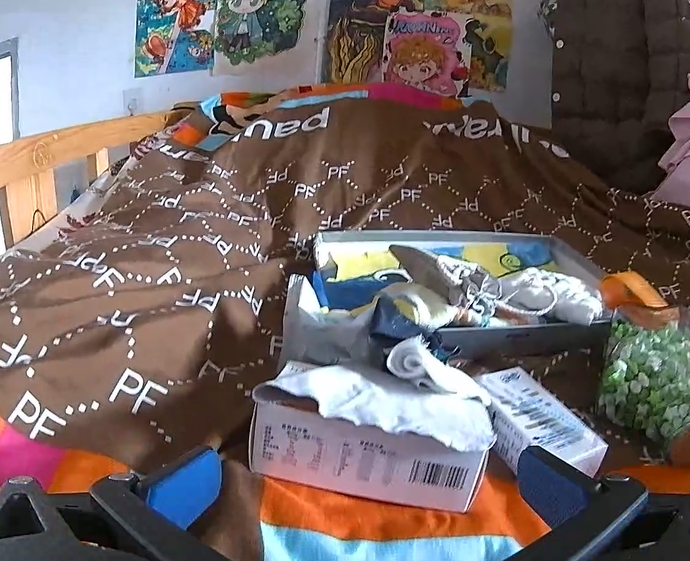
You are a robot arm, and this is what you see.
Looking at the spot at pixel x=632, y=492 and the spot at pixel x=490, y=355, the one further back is the spot at pixel x=490, y=355.
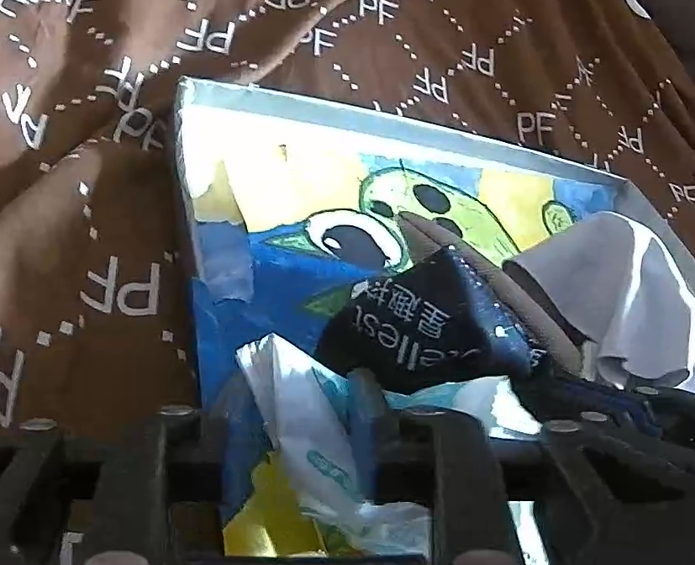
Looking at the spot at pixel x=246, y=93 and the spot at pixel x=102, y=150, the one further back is the spot at pixel x=246, y=93.
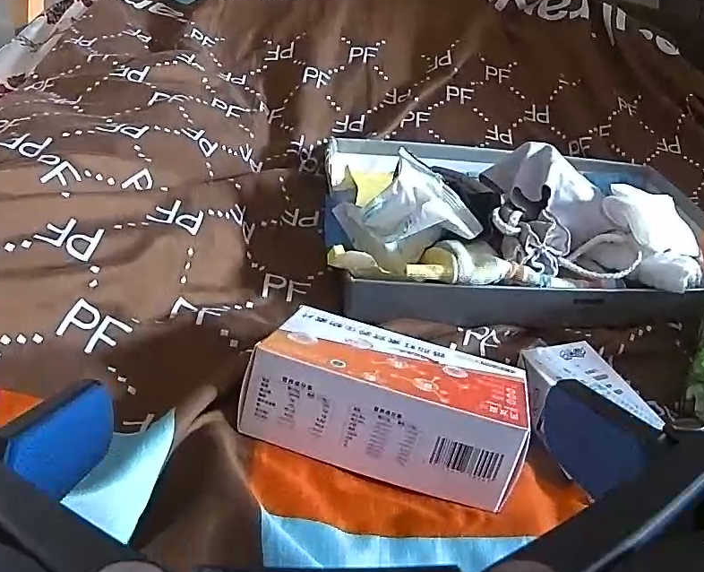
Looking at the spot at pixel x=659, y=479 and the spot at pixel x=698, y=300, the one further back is the spot at pixel x=698, y=300.
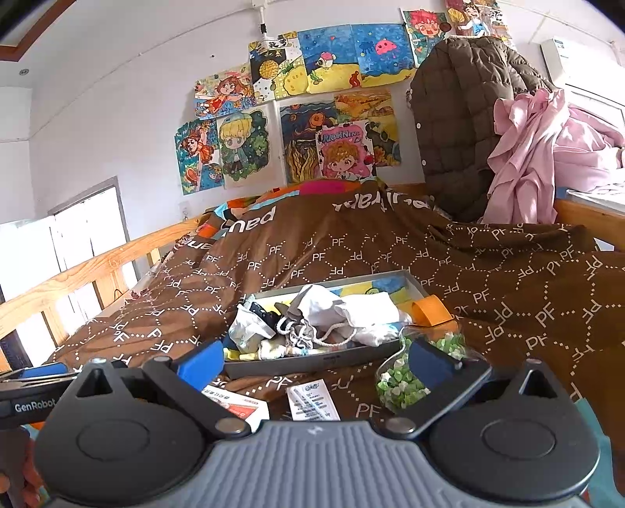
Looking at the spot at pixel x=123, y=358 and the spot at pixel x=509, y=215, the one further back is the spot at pixel x=509, y=215.
